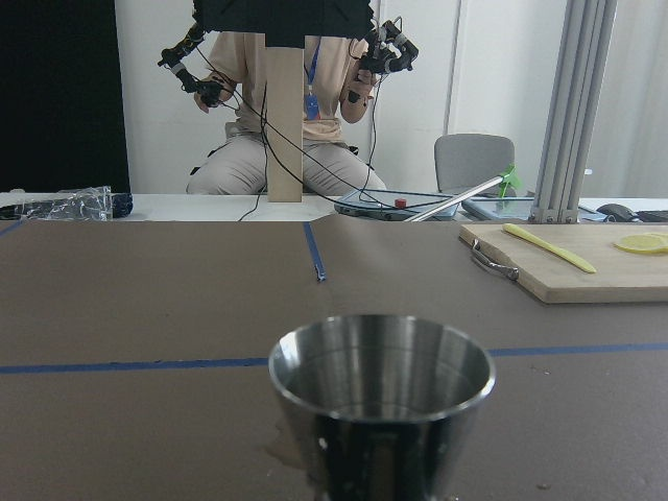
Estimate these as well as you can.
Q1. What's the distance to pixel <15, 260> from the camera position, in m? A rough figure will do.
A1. approximately 0.54 meters

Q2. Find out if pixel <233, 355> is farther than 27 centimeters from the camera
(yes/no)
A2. yes

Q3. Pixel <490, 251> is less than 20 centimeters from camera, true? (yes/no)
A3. no

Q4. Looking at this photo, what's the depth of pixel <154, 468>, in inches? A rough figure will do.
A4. approximately 10 inches

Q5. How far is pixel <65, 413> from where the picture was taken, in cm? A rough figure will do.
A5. approximately 29 centimeters

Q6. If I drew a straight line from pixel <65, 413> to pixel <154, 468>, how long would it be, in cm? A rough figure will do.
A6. approximately 8 centimeters

